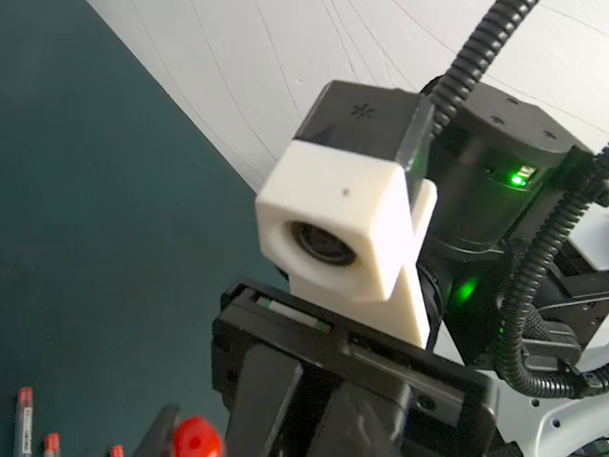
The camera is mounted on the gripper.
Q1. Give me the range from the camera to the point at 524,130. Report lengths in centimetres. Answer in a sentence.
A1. In this image, the depth of the point at 524,130 is roughly 18.4 centimetres.

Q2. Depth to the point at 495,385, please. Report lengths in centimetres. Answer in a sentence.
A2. The camera is separated from the point at 495,385 by 16.0 centimetres.

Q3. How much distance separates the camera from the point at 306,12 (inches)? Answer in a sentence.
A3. The camera is separated from the point at 306,12 by 25.0 inches.

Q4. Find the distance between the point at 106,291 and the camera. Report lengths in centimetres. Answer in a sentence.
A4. From the viewpoint of this photo, the point at 106,291 is 36.0 centimetres away.

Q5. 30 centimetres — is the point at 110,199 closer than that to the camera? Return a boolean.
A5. False

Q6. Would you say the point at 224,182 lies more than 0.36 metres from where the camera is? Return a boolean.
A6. True

